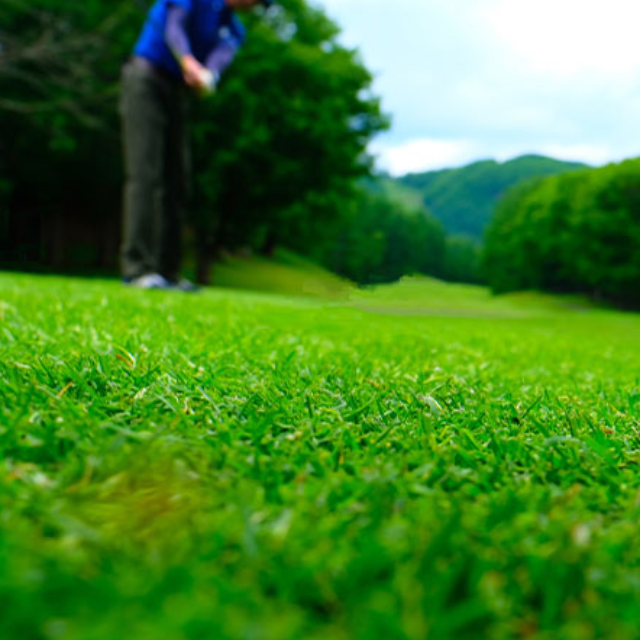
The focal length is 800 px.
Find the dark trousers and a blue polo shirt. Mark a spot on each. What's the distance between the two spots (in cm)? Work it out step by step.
Dark trousers: at (152, 171), depth ≈ 399.3 cm
Blue polo shirt: at (199, 23), depth ≈ 403.5 cm
Offset across the image ≈ 78.8 cm
Depth offset = 403.5 - 399.3 = 4.2 cm
Straight-line distance = sqrt(offset across the image^2 + depth offset^2) = sqrt(78.8^2 + 4.2^2) = 78.9 cm
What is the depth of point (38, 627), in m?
1.773
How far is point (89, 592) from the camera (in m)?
1.798
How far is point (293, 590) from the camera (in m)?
1.822
